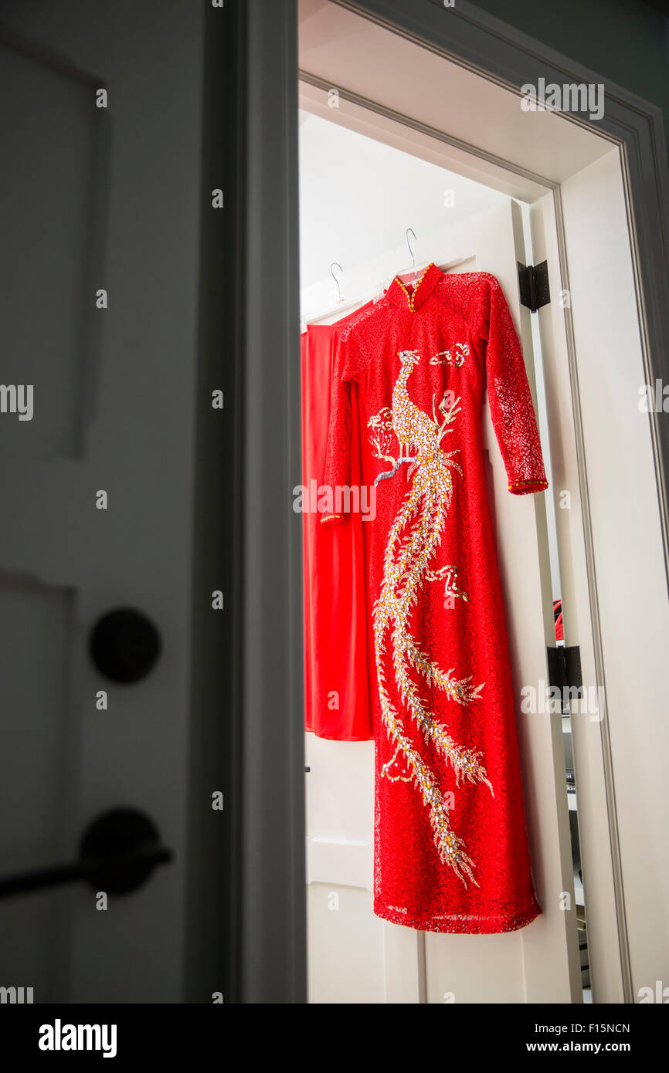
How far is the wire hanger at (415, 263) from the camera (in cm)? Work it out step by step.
Endpoints: (415, 230), (404, 284)
Physical size ≈ 13.5 cm
Apparent size = √((415 − 404)² + (284 − 230)²) = 55 px
Focal length ≈ 710 px
Distance = focal length × physical size / apparent size = 710 × 13.5 / 55 = 174.3 cm
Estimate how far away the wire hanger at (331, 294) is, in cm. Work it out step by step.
Endpoints: (301, 332), (371, 294)
Physical size ≈ 21.7 cm
Apparent size = √((371 − 301)² + (332 − 294)²) = 80 px
Distance = focal length × physical size / apparent size = 710 × 21.7 / 80 = 192.6 cm
